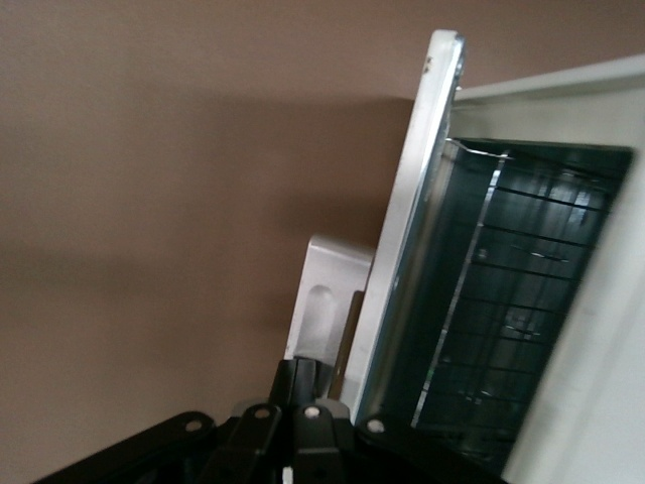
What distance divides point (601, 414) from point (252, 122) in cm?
25.7

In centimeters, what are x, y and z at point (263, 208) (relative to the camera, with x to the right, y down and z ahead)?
(-4.9, -2.7, 30.1)

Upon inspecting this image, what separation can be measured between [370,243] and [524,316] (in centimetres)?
13.1

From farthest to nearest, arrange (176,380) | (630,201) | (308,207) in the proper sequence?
(176,380) → (308,207) → (630,201)

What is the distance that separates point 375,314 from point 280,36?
216mm

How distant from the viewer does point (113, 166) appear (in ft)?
0.90

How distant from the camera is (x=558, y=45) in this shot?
305 mm

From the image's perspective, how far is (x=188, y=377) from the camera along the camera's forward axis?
331 mm

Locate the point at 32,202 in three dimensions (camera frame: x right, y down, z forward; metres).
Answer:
(-0.208, -0.029, 0.271)

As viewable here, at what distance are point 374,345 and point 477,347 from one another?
0.605 feet

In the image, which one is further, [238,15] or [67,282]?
[67,282]

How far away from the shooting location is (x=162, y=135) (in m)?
0.27

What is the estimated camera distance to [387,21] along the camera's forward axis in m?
0.28

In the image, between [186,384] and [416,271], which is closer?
[416,271]

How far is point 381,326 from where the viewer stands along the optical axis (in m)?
0.15

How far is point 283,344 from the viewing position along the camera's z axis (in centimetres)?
33.8

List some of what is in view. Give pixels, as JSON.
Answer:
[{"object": "oven door", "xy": [408, 253]}]

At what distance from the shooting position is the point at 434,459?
8.9 cm
